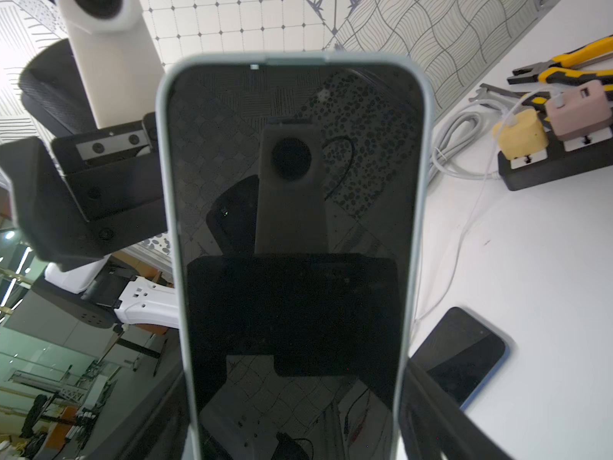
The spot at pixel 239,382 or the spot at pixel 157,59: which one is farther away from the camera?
the spot at pixel 157,59
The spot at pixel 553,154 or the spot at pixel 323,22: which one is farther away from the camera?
the spot at pixel 323,22
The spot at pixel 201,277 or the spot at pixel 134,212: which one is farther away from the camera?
the spot at pixel 134,212
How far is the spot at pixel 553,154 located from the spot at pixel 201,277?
412mm
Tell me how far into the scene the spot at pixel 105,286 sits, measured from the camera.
408mm
